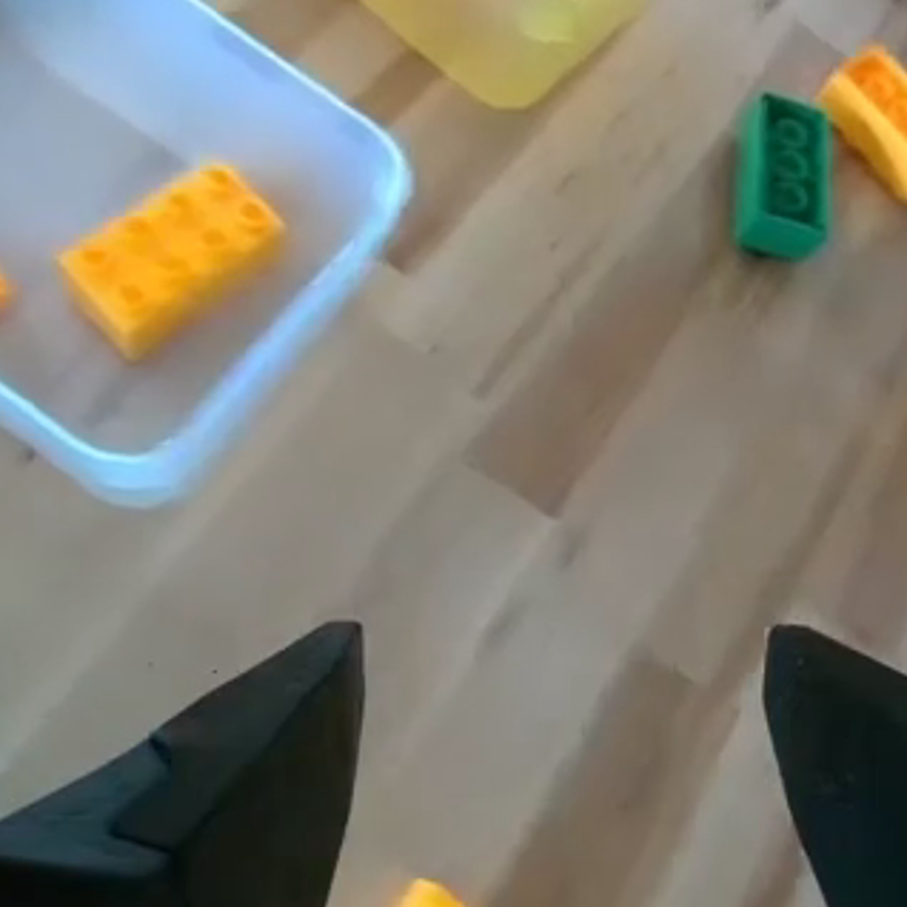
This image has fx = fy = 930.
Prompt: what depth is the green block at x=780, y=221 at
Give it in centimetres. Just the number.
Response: 36.3

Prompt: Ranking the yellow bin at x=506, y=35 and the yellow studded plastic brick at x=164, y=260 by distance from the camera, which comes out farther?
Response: yellow bin

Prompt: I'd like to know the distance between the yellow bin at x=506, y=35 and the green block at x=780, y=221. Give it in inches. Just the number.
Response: 5.0

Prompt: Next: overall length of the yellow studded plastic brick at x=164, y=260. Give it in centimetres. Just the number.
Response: 6.4

